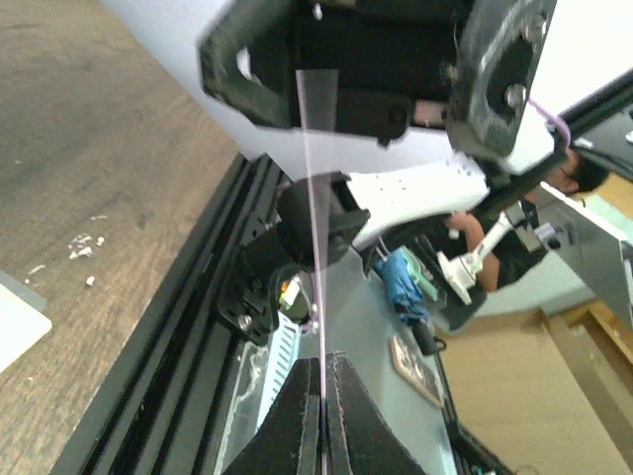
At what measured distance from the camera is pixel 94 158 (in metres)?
0.365

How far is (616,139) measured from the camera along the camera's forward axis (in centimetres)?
65.6

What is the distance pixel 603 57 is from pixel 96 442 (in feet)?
2.637

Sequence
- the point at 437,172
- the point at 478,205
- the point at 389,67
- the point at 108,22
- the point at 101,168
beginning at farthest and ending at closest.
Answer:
the point at 108,22 > the point at 478,205 > the point at 437,172 > the point at 101,168 > the point at 389,67

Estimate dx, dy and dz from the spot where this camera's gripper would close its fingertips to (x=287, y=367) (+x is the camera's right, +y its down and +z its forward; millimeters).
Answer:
(-37, 102, 323)

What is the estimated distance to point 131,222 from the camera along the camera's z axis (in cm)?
35.9

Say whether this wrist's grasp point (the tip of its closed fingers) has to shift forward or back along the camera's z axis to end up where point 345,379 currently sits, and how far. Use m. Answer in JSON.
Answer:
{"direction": "back", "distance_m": 0.018}

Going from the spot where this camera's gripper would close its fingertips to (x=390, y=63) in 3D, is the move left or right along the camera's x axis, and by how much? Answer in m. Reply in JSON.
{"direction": "right", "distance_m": 0.030}

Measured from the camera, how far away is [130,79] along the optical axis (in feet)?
1.606

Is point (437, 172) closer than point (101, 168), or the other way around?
point (101, 168)

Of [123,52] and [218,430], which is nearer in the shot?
[218,430]

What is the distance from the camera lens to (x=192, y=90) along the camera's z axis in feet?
2.126

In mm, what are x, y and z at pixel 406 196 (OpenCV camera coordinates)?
(93, -49, 424)

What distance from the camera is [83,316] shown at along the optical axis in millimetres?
273

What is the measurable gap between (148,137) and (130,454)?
34.1 cm

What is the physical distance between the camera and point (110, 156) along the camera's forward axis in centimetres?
38.4

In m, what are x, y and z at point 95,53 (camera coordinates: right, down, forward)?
(-0.271, -0.225, 0.461)

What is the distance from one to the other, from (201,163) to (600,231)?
0.637 metres

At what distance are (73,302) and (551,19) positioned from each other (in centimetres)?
31.5

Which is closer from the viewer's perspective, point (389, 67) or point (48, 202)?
point (389, 67)

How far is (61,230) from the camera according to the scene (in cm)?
29.6

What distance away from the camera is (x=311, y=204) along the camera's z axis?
37.1 centimetres

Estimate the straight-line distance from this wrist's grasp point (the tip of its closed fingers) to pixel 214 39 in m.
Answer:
0.100

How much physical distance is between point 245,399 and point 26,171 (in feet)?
0.851

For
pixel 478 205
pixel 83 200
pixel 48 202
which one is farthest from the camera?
pixel 478 205

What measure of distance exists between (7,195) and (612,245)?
770 mm

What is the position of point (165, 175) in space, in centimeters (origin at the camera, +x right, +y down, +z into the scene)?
(-17.7, -7.4, 44.0)
